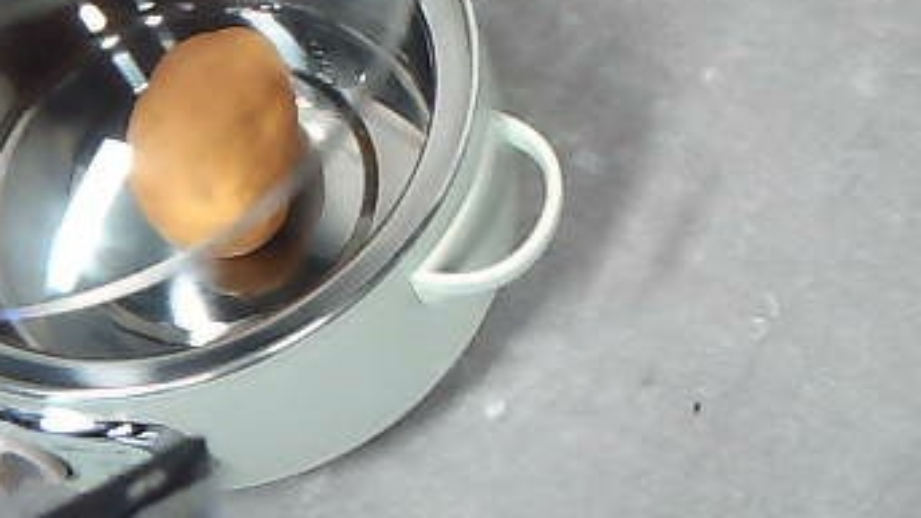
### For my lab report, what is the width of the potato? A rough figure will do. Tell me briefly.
Approximately 6 cm.

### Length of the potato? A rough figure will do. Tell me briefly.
around 9 cm

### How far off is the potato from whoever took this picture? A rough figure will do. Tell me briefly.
It's roughly 45 cm from the lens.

